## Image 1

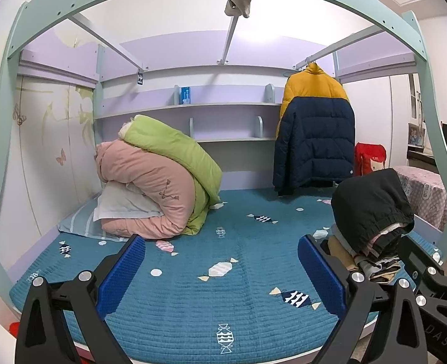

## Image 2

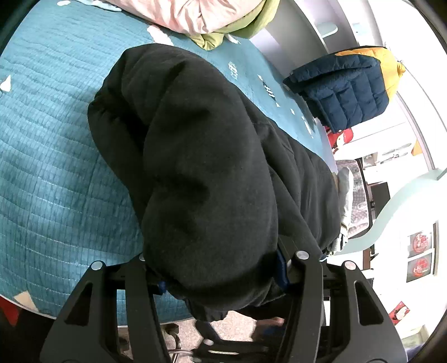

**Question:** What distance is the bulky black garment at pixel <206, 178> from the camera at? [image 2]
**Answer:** 81 millimeters

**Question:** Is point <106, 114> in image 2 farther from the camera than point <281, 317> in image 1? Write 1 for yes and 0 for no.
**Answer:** 0

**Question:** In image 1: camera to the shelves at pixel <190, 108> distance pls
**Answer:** 1303 millimeters

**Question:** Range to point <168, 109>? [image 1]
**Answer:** 1290 millimeters

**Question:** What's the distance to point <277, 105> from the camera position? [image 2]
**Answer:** 702 millimeters

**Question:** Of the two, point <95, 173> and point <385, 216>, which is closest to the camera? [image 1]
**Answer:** Point <385, 216>

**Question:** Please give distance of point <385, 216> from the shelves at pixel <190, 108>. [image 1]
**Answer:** 1302 millimeters

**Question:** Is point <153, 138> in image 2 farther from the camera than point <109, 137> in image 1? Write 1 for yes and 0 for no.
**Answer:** 0

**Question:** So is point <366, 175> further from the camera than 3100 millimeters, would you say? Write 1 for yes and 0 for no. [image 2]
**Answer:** 0

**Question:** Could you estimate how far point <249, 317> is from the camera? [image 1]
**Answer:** 457 millimeters

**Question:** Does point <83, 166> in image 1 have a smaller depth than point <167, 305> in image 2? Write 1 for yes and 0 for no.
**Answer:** 0

